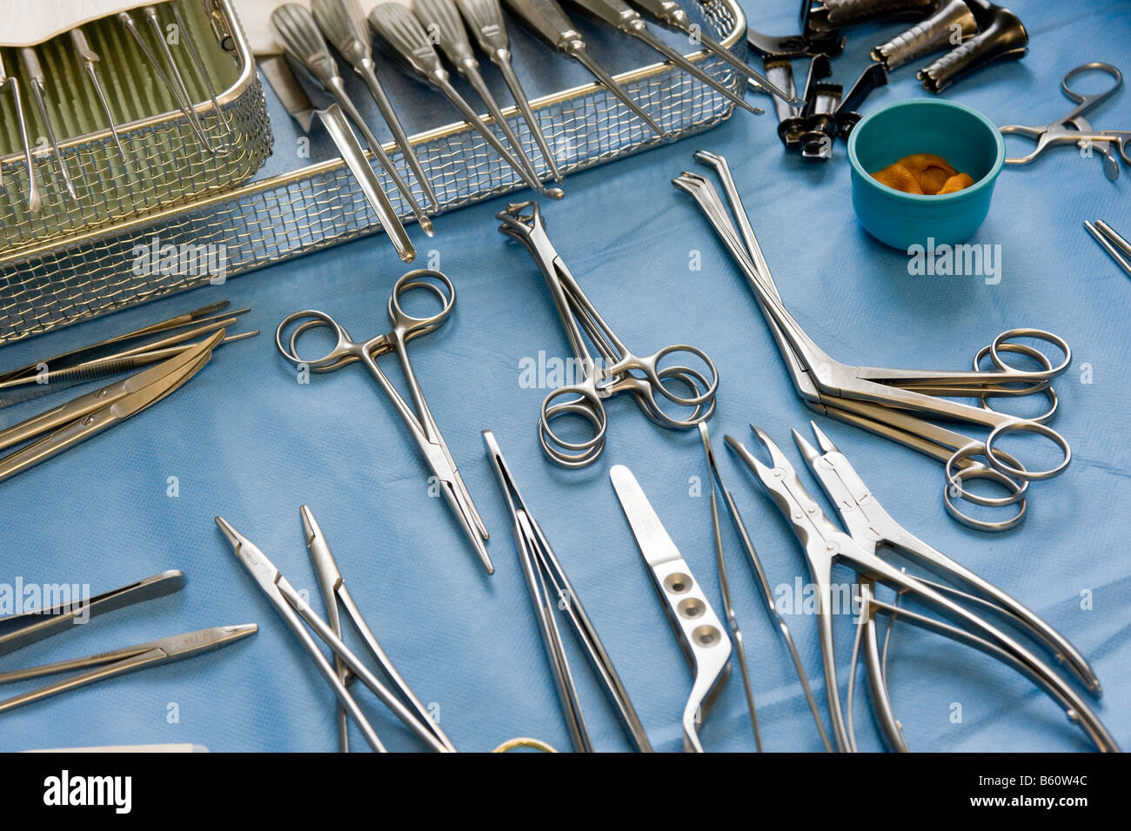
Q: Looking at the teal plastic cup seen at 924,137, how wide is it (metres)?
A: 0.060 metres.
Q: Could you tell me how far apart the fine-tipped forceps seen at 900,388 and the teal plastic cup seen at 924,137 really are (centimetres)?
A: 11.0 centimetres.
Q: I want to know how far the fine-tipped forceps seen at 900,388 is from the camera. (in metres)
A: 0.531 metres.
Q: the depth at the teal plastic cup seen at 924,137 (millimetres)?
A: 583 millimetres.
